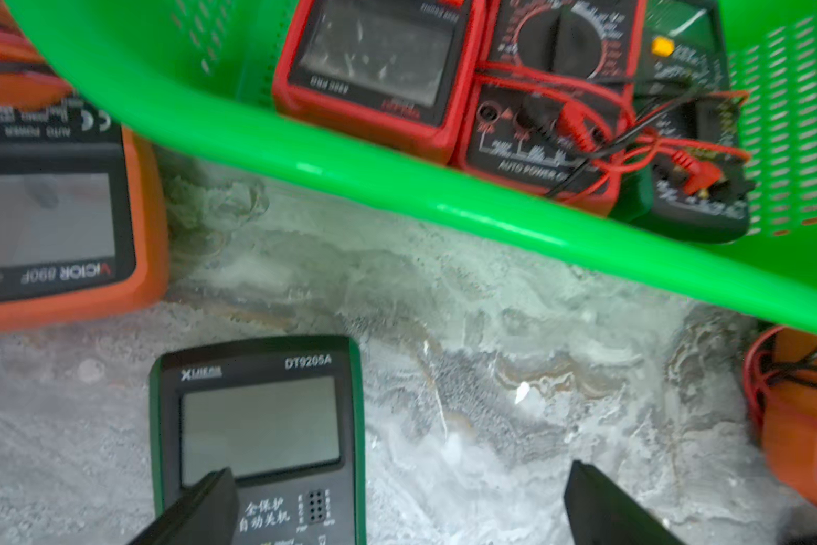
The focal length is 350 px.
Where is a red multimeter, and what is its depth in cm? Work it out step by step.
Pixel: (380, 54)
Opposite edges: (293, 21), (475, 63)
Size in pixels = √((475 - 293)² + (63 - 21)²) = 187 px
Real size ≈ 7.6 cm
Distance from the camera = focal length · real size / size in pixels = 350 · 7.6 / 187 = 14.2 cm
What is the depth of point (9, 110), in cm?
12.6
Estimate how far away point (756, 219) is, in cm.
20.9
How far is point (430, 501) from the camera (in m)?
0.181
